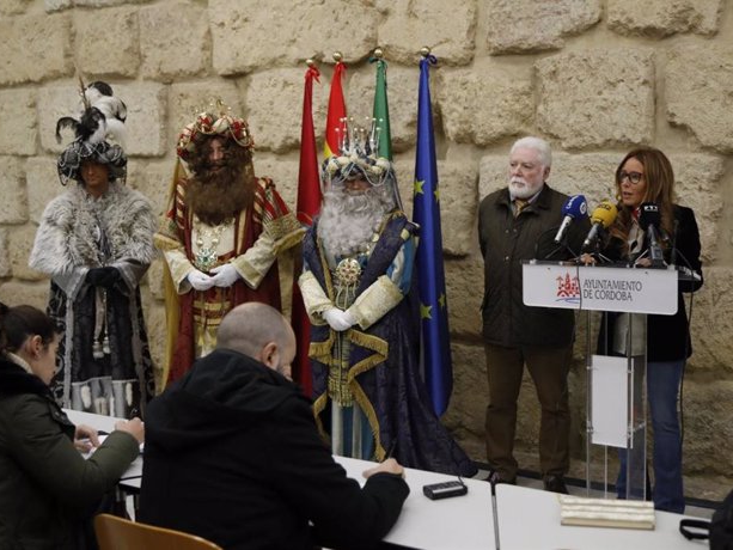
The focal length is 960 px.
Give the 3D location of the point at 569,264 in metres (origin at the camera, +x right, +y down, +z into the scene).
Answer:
(0.66, -0.03, 3.13)

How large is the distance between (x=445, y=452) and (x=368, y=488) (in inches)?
72.3

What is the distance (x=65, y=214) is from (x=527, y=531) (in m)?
3.04

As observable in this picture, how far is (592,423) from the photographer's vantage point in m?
3.20

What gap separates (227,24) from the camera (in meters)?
5.17

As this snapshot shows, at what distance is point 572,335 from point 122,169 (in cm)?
223

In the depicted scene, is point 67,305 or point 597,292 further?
point 67,305

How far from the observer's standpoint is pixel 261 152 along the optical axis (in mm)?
5181

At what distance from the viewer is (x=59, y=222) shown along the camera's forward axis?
448 cm

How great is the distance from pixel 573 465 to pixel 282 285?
1.77 meters

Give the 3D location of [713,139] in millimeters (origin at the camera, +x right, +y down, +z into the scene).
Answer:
(1427, -558, 3977)

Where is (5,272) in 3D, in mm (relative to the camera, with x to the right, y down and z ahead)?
(-2329, -19, 6210)

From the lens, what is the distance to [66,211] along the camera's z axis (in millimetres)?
4488

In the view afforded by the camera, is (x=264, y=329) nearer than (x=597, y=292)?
Yes

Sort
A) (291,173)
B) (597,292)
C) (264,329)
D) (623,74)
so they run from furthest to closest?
(291,173) > (623,74) > (597,292) > (264,329)

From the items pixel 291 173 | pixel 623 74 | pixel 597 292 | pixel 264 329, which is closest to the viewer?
pixel 264 329

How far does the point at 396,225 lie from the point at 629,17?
4.35 ft

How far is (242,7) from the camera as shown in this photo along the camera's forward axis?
5.11 metres

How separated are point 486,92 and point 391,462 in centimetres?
247

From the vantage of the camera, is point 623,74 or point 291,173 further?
point 291,173

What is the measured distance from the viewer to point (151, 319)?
5.66 meters

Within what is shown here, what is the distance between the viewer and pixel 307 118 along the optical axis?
4.66 meters

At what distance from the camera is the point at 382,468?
242cm
